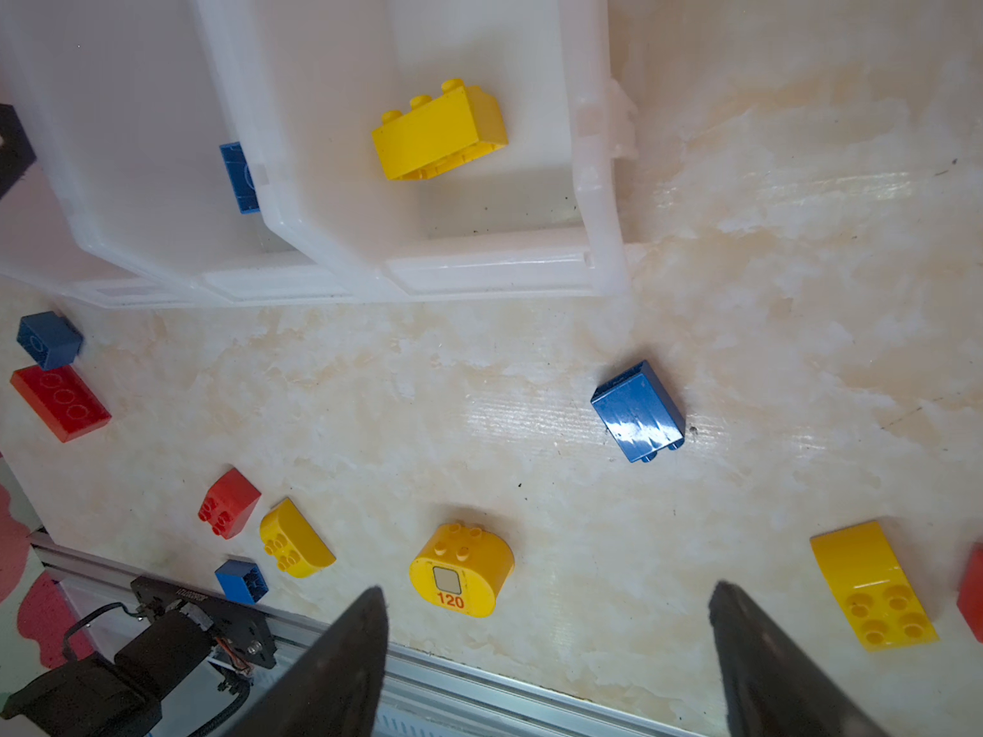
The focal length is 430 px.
Operator: If I tell you to grab whichever is farther right in the image, which do you take, the yellow brick at [869, 583] or the blue brick at [634, 405]?
1) the yellow brick 2) the blue brick
Robot: 1) the yellow brick
Operator: In a photo editor, should I drag the yellow brick at [869, 583] left or right to bring it horizontally closer to the blue brick at [634, 405]?
1) right 2) left
Robot: 2) left
Operator: A caption banner slides in from one edge of the photo. From which edge, bottom or top, must it come to cover the blue brick at [634, 405] before the yellow brick at [869, 583]?
1) top 2) bottom
Robot: 1) top
Operator: Which of the blue brick at [634, 405] or the yellow brick at [869, 583] has the larger y coordinate if y increases downward in the image?
1) the yellow brick 2) the blue brick
Robot: 1) the yellow brick
